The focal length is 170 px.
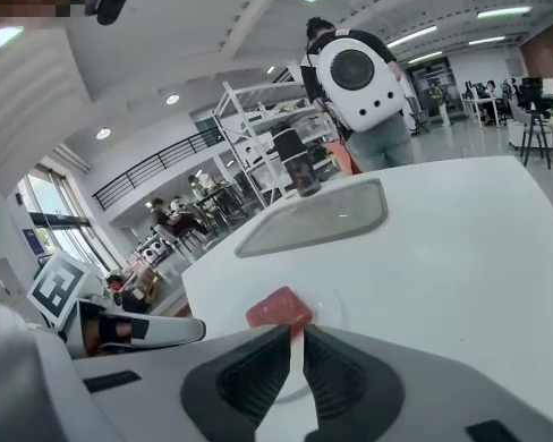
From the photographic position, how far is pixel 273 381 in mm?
70

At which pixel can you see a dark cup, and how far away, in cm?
(297, 163), 54.4 cm

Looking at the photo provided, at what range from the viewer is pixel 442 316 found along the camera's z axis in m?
0.086

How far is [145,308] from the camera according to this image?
6.057 feet

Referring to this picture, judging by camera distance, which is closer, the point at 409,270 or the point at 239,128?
the point at 409,270

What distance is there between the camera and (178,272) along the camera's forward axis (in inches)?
101.17

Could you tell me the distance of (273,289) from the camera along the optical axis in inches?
9.34

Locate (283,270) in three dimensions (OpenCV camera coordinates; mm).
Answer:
(11, 80, 270)

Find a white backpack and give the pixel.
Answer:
(359,73)

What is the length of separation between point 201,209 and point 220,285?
9.884 feet

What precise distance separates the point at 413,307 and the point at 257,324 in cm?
15.2

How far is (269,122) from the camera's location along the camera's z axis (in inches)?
80.60

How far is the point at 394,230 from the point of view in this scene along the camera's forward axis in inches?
8.19

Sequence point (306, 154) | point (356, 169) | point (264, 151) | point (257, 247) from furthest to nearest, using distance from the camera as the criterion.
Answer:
point (264, 151) → point (356, 169) → point (306, 154) → point (257, 247)

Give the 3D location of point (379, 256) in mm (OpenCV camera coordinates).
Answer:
(125, 42, 184)

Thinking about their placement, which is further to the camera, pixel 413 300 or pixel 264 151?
pixel 264 151

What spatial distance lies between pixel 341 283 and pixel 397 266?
0.066 metres

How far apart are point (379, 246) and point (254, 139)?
6.409 ft

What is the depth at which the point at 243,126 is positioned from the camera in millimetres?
1961
